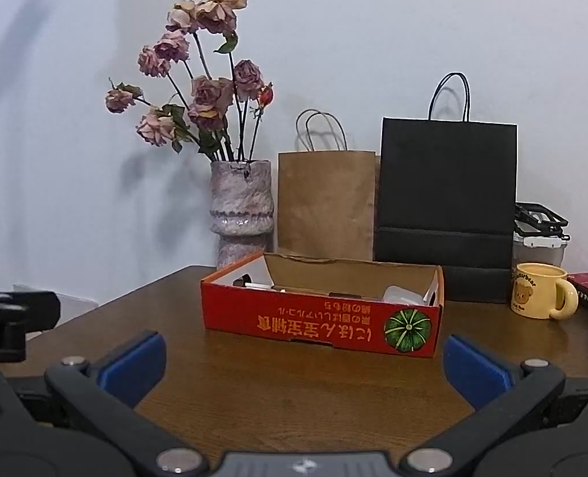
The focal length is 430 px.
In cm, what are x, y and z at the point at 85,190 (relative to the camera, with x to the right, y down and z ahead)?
(-58.6, -13.4, 109.1)

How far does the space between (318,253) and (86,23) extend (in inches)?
36.60

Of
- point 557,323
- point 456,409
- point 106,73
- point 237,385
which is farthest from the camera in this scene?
point 106,73

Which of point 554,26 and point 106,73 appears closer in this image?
point 554,26

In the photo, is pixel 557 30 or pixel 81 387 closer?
pixel 81 387

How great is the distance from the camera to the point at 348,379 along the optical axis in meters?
0.462

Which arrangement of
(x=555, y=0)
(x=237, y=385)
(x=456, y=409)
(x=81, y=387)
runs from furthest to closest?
(x=555, y=0) > (x=237, y=385) > (x=456, y=409) > (x=81, y=387)

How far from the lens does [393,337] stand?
0.515m

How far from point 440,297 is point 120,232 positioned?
0.858 meters

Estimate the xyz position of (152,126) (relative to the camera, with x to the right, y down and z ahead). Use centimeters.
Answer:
(-26.5, -20.8, 74.6)

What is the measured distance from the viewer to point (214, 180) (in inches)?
33.29

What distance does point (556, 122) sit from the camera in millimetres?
733

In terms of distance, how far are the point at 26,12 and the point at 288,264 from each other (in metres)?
1.237

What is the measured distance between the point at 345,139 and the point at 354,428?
636 mm

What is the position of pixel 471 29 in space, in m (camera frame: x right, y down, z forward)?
(0.364, -0.433, 0.752)

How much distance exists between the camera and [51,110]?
3.574 feet

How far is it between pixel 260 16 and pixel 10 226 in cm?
105.8

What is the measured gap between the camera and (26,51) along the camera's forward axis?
1.093 metres

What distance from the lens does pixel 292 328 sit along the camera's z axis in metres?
0.556

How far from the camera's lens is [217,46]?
911 mm

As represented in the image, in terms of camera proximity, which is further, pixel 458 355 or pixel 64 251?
pixel 64 251

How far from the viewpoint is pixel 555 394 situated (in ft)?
0.238

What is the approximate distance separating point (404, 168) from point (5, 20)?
1.438 metres
